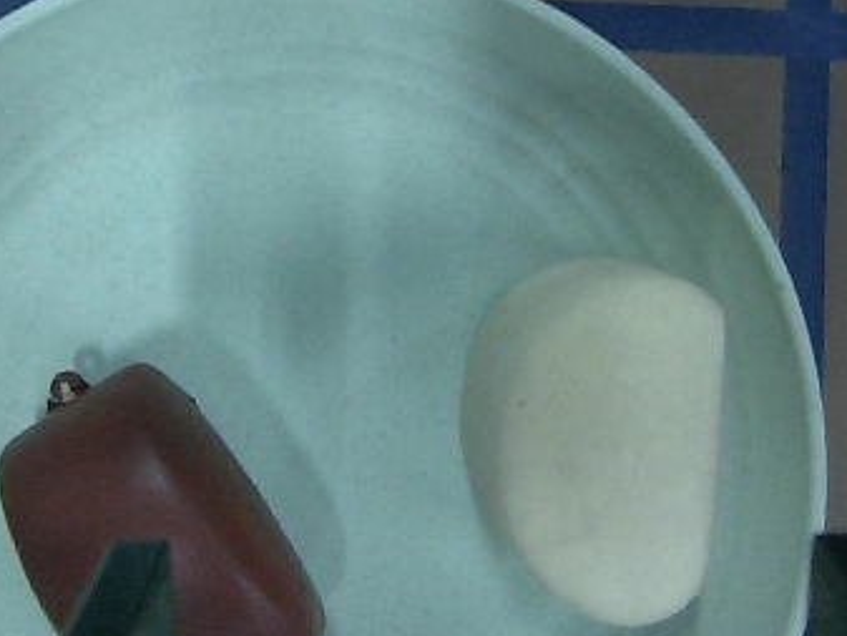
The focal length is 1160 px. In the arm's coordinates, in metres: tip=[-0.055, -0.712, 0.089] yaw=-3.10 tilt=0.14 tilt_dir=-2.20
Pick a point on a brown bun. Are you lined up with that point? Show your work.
Brown bun: at (149, 519)
Going straight down, the gripper lands at: (423, 442)
Error right in the image: about -0.050 m
Error up in the image: about -0.003 m
Image right, in the arm's axes = (cos(yaw), sin(yaw)) = (cos(-3.10), sin(-3.10)) = (-0.999, -0.042)
Image up, in the arm's axes = (-sin(yaw), cos(yaw)) = (0.042, -0.999)
Move = error right * image right + error up * image up = -0.050 * (-0.999, -0.042) + (-0.003) * (0.042, -0.999) = (0.050, 0.005) m
Goal = tip + move = (-0.055, -0.712) + (0.050, 0.005) = (-0.005, -0.707) m
Distance to move = sqrt(0.050^2 + 0.005^2) = 0.050 m
Lined up (within 0.02 m)? 0.050 >= 0.02, so no
